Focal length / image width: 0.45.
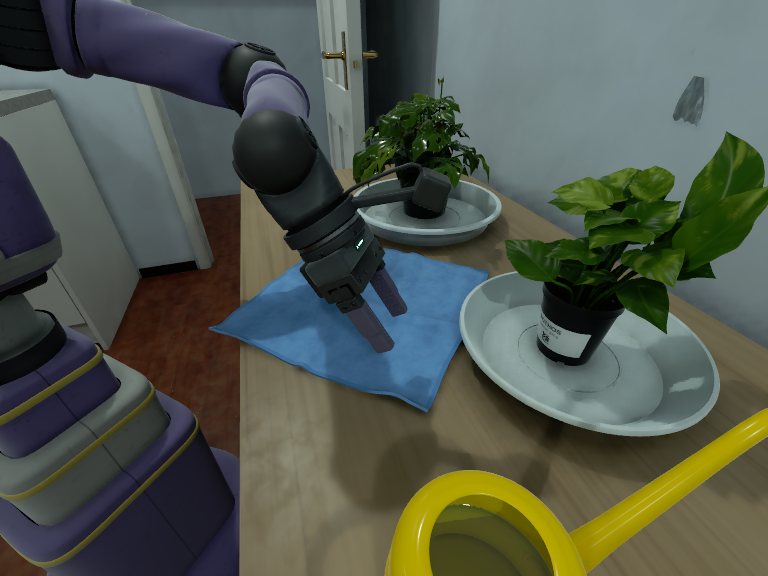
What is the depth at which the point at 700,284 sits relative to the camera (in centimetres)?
51.8

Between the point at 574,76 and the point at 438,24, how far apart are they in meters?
0.600

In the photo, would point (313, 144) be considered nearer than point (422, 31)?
Yes

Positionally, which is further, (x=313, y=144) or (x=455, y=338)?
(x=455, y=338)

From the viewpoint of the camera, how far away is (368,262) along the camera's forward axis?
317 mm

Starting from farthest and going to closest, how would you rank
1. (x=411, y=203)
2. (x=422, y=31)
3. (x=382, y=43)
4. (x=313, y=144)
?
(x=382, y=43) → (x=422, y=31) → (x=411, y=203) → (x=313, y=144)

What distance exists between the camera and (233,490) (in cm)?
83.7

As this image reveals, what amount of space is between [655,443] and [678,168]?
0.405 m

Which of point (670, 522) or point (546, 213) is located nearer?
point (670, 522)

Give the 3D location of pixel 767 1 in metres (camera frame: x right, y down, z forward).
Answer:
(0.426, -0.319, 0.400)

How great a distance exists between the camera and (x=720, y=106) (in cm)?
45.8

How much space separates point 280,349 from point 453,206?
52.4cm

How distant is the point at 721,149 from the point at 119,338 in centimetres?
194.2

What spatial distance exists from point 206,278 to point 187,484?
1.497m

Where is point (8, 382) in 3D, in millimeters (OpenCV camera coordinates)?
(-459, 116, 440)

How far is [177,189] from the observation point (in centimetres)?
177.6

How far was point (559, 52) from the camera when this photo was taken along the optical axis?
0.676 metres

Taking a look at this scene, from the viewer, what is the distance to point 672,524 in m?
0.276

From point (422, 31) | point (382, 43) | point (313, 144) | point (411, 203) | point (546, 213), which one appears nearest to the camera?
point (313, 144)

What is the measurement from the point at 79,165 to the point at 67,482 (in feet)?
5.260

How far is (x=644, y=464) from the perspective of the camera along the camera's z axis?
0.315 metres

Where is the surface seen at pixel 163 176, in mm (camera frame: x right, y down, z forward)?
(-1066, -539, 1739)

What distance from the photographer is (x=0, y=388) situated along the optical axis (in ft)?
1.421
